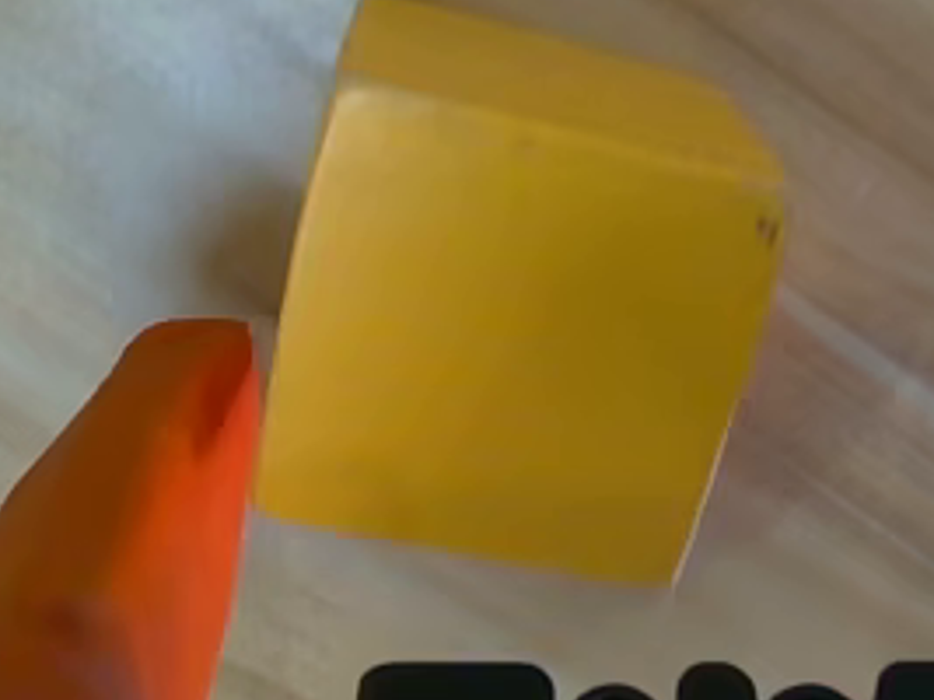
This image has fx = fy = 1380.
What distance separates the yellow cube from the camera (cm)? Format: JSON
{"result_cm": 11.4}
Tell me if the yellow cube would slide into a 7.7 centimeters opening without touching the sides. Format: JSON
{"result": true}
